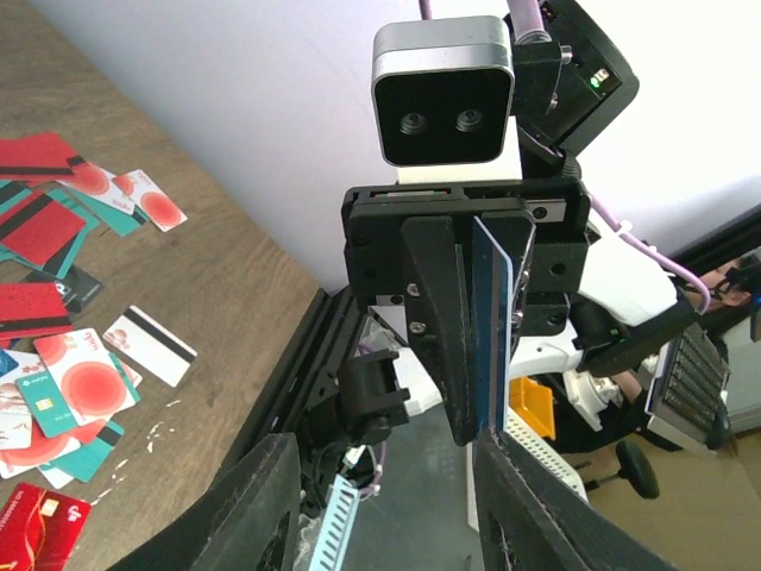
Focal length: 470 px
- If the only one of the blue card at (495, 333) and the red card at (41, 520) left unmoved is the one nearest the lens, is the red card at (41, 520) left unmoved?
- No.
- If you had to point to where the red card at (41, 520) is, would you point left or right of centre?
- Left.
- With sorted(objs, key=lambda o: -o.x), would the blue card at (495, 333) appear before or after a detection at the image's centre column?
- Before.
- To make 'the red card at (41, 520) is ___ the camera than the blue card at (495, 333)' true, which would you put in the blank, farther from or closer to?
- Farther from.
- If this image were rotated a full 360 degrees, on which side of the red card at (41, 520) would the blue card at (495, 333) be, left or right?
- Right.
